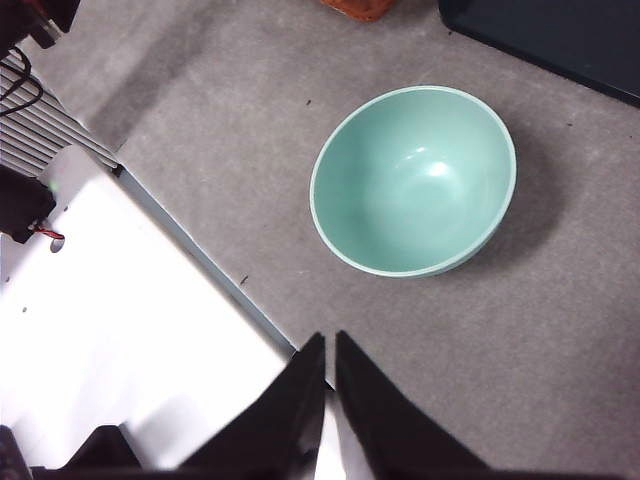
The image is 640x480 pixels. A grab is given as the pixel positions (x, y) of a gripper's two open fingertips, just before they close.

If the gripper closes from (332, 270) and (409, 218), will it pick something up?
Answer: Yes

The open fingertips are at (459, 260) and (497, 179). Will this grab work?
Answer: No

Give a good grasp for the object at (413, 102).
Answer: [[438, 201], [524, 238]]

